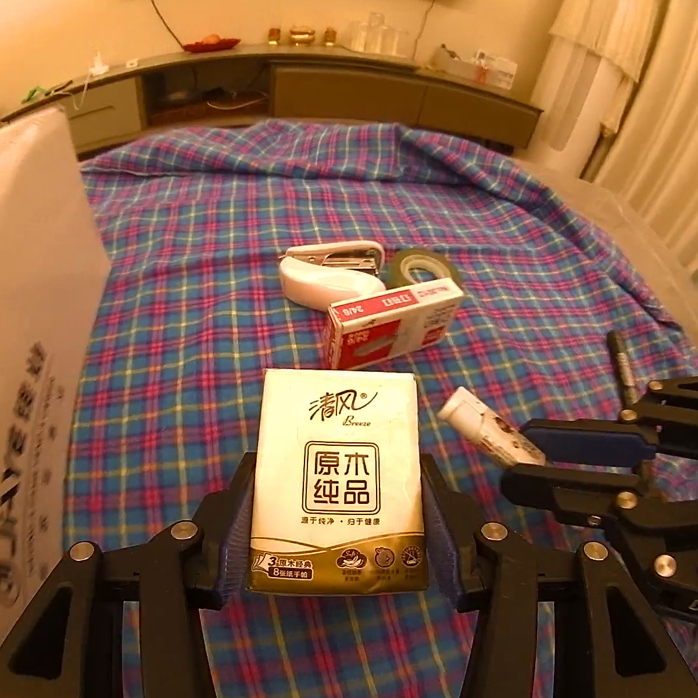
| the white box at x=335, y=525 breadth | 2.0 in |
| closer one (the white box at x=335, y=525, the red-white box at x=368, y=331) | The white box |
